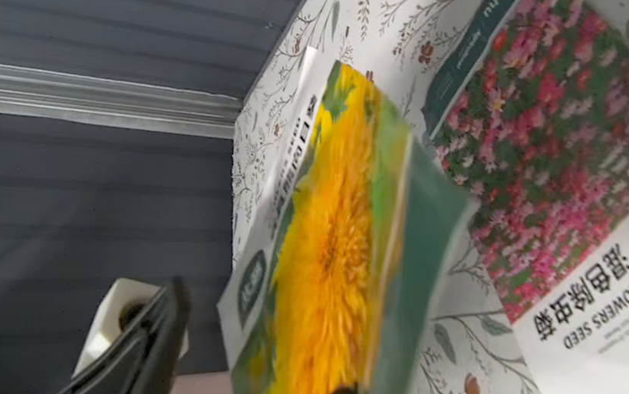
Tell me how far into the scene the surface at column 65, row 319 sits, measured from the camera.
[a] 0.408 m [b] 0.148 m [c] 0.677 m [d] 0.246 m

[c]

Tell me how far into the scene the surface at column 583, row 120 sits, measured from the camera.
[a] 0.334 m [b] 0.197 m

[b]

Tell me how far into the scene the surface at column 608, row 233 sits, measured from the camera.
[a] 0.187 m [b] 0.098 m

[a]

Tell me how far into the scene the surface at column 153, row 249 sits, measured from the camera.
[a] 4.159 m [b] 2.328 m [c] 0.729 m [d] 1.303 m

[c]

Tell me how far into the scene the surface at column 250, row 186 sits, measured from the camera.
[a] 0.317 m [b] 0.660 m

[b]

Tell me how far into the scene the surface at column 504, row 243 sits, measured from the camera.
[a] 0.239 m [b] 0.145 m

[a]

